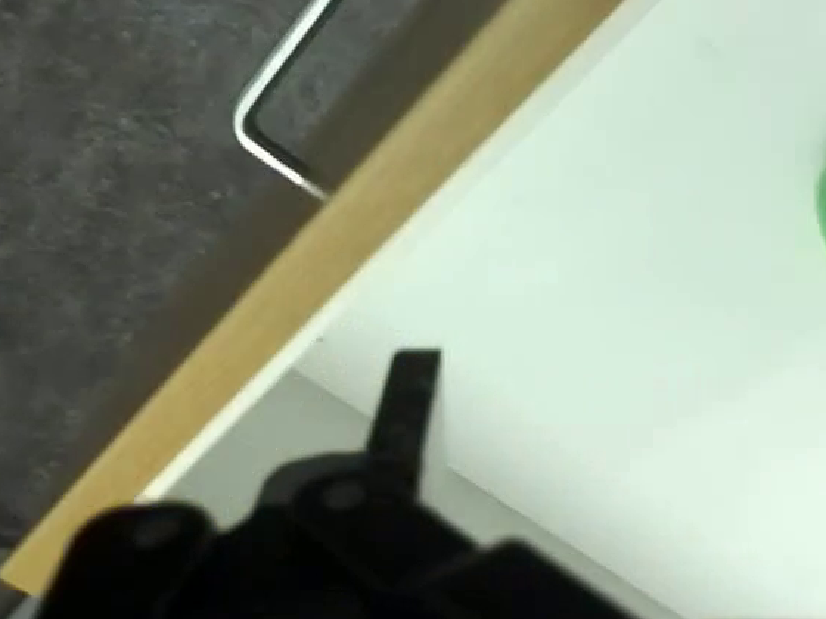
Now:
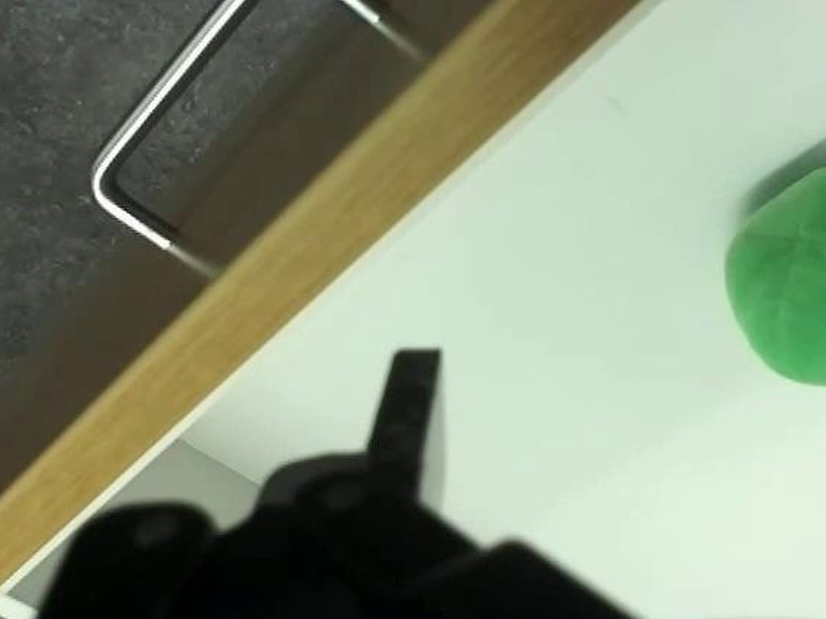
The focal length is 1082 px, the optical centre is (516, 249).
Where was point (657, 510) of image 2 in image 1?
[758, 451]
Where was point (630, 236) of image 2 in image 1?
[727, 173]
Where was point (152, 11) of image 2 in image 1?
[278, 14]
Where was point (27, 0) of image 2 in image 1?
[164, 7]
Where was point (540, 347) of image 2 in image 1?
[643, 285]
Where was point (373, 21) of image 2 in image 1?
out of view
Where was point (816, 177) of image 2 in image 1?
out of view
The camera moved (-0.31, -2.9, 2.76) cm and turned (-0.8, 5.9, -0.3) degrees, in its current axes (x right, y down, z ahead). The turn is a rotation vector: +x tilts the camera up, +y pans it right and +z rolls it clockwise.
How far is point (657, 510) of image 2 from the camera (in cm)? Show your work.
In image 1: (758, 451)
Lens distortion: small
Corrected for the turn = (758, 451) rotated by (0.8, -5.9, 0.3) degrees = (642, 433)
Shift in y = 433 - 510 = -77 px
Pixels from centre = 433 - 249 = 184 px
Depth = (focal length × move down - pixels from centre × move ahead) / shift = (1082 × (-2.9) - 184 × 2.76) / (-77) = (-3137.8 - 507.84) / (-77) = -3645.64 / (-77) = 47.3 cm
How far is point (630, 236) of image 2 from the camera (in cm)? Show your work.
In image 1: (727, 173)
Lens distortion: small
Corrected for the turn = (727, 173) rotated by (0.8, -5.9, 0.3) degrees = (614, 160)
Shift in y = 160 - 236 = -76 px
Pixels from centre = 160 - 249 = -89 px
Depth = (focal length × move down - pixels from centre × move ahead) / shift = (1082 × (-2.9) - (-89) × 2.76) / (-76) = (-3137.8 - (-245.64)) / (-76) = -2892.16 / (-76) = 38.1 cm
